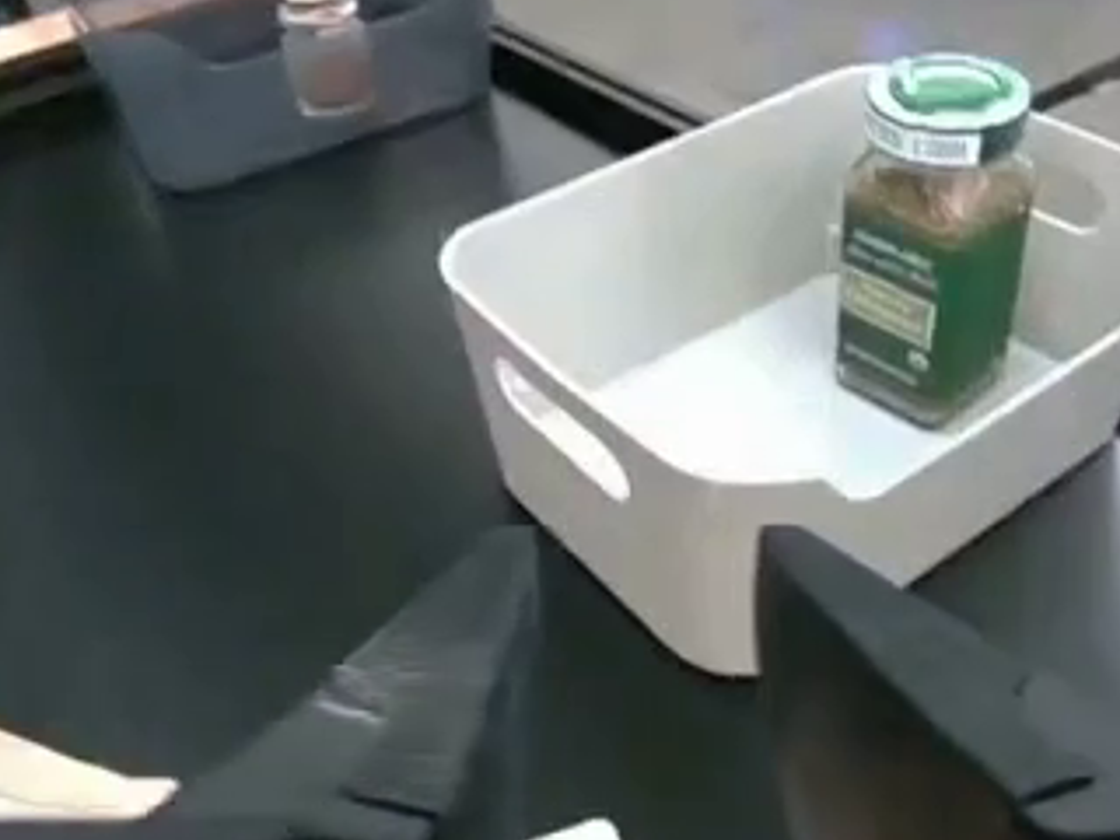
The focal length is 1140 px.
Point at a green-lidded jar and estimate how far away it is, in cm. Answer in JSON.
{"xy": [936, 218], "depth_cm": 32.1}
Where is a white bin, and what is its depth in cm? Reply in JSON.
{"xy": [642, 288], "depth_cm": 38.5}
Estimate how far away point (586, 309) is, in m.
0.374
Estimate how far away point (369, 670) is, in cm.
7.5
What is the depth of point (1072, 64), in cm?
245.4
